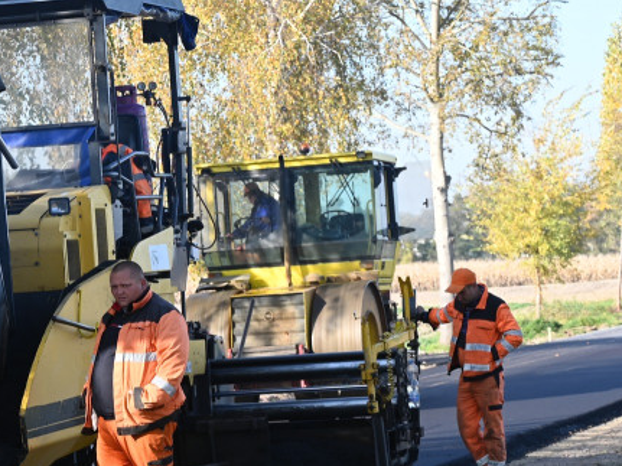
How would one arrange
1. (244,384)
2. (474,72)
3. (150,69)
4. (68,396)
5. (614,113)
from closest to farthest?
(68,396) < (244,384) < (150,69) < (474,72) < (614,113)

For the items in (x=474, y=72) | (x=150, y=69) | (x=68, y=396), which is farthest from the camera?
(x=474, y=72)

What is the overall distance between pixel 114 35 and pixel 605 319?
33.4 meters

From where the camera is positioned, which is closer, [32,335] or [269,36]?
[32,335]

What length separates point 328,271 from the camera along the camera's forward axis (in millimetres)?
13184

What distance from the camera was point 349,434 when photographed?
11652 millimetres

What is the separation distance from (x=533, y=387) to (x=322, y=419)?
10.5 meters

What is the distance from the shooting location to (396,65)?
30.5 meters

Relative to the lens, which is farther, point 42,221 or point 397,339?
point 397,339

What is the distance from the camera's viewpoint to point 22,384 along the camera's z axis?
9456 mm

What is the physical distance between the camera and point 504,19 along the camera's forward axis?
99.4 ft

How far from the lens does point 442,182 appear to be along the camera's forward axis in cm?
3108

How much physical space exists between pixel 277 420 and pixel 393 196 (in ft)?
9.48

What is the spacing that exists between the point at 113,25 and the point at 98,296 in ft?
6.40

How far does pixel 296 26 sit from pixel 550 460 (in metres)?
12.7

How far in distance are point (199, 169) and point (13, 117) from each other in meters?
3.31

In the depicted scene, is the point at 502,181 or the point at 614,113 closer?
the point at 502,181

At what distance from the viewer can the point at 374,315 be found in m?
12.0

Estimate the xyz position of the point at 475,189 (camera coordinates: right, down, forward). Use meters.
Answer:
(3.58, -0.94, 33.72)

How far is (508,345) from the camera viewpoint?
11.7 m

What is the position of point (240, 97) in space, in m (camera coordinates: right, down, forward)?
(-1.13, -2.16, 24.46)

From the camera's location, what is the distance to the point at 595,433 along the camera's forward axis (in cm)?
1588

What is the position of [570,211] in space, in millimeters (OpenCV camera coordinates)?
(6661, -551, 39880)
